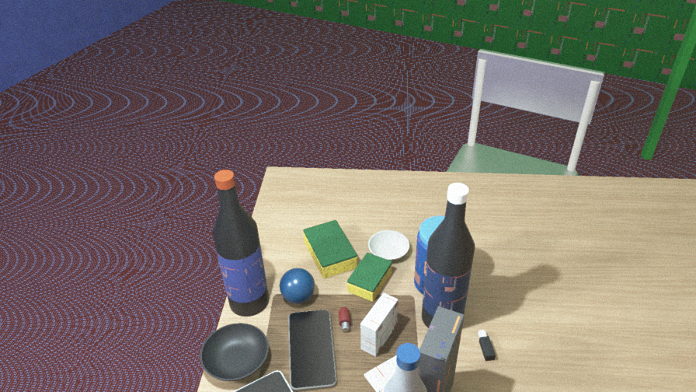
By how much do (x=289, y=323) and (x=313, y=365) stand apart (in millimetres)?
101

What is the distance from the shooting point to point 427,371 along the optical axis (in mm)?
811

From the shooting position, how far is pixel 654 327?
1.03m

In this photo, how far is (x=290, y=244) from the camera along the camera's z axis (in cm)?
121.6

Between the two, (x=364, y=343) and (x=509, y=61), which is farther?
(x=509, y=61)

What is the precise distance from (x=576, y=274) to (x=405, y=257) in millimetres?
335

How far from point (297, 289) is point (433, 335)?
1.048ft

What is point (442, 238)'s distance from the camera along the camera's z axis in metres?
0.91

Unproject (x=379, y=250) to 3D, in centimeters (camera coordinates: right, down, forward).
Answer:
(6.5, 11.3, 119.0)

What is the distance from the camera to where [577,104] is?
197.1 cm

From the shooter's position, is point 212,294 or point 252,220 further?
point 212,294

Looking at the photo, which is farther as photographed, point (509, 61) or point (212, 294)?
point (212, 294)

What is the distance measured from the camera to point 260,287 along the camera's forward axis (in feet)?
3.43

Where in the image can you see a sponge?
[330,249]

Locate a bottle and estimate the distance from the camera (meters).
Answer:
(449, 259), 0.914 meters

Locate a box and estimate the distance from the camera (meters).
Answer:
(440, 351), 0.792 meters

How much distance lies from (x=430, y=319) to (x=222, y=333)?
14.50 inches

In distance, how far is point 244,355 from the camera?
1001mm

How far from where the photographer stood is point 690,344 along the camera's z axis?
1002 mm

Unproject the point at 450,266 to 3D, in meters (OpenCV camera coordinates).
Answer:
(0.163, 0.112, 0.922)

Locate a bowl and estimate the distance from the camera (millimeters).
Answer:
(388, 245), 1202 millimeters
